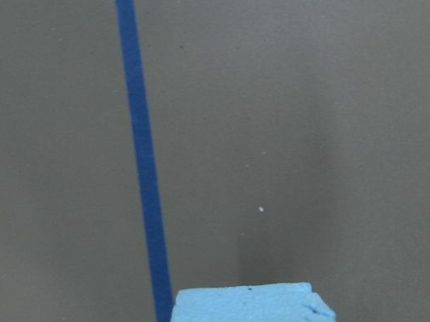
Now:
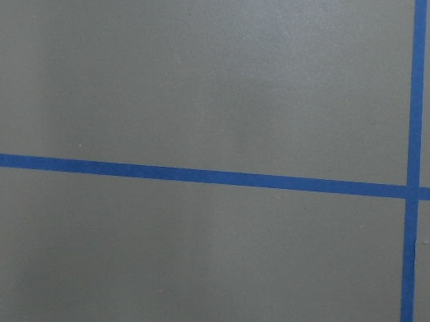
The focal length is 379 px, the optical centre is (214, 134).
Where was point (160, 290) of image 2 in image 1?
out of view
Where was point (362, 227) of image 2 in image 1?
out of view
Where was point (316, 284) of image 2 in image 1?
out of view
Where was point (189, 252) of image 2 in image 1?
out of view
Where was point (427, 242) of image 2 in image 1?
out of view
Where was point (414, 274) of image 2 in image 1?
out of view
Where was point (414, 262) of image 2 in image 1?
out of view
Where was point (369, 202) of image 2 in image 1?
out of view
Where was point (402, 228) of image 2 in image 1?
out of view
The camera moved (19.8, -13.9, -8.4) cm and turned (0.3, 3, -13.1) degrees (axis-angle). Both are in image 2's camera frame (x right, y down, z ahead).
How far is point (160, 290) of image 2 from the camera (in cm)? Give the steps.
Match in image 1: out of view, so can't triangulate
Depth by eye ≈ 29.0 cm
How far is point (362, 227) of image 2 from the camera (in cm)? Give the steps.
Match in image 1: out of view, so can't triangulate
Depth by eye ≈ 29.6 cm
